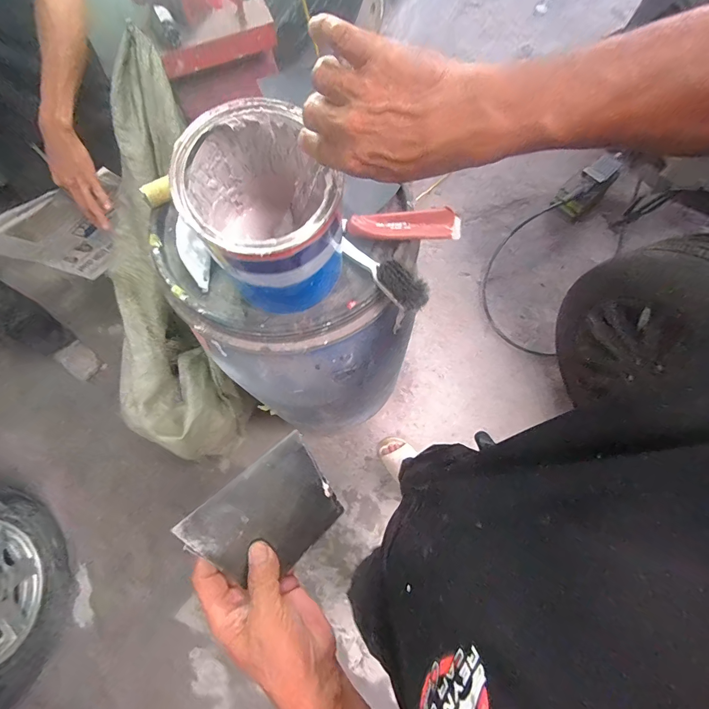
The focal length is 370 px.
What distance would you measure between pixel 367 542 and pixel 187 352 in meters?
0.86

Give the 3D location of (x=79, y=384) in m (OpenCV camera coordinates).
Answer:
(-1.112, 0.119, 1.504)

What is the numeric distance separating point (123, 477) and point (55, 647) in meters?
0.51

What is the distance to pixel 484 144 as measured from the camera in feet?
0.83

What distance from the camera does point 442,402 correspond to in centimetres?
145.5

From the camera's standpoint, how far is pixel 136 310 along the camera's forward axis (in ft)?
3.02

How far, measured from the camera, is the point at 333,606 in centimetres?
122.8

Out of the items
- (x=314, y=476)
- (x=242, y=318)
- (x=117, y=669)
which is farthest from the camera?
(x=117, y=669)

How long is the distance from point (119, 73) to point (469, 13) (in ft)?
7.35

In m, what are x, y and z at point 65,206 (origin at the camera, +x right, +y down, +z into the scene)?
(-0.624, -0.319, 0.803)

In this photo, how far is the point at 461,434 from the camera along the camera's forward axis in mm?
1429

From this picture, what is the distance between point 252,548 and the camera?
0.32 meters

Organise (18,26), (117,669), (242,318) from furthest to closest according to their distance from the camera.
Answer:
(117,669), (18,26), (242,318)

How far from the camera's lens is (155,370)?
3.168 ft

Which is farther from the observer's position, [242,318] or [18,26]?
[18,26]

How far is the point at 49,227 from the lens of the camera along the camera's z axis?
2.826 feet

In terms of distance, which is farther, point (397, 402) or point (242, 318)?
point (397, 402)

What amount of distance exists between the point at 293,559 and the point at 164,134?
0.74m

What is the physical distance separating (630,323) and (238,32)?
3.791 ft

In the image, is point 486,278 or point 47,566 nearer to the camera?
point 47,566

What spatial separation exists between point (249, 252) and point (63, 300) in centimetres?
148.8

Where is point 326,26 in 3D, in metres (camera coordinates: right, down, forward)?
(-0.018, -0.214, 0.244)

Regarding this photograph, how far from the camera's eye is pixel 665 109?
0.752 feet
